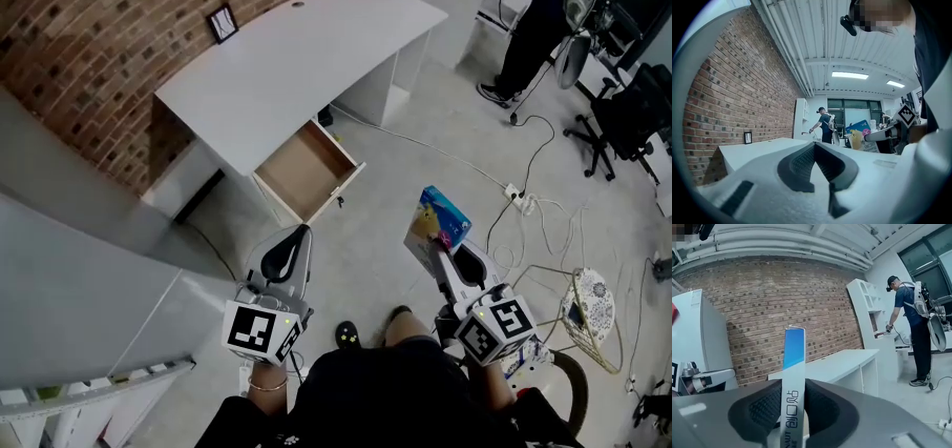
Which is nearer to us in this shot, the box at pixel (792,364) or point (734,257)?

The box at pixel (792,364) is nearer the lens.

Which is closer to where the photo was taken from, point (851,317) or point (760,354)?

The nearer one is point (760,354).

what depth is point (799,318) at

About 1.288 m.

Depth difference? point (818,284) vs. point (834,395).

1.480 m farther.

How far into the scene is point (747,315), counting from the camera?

It's 0.964 m away.

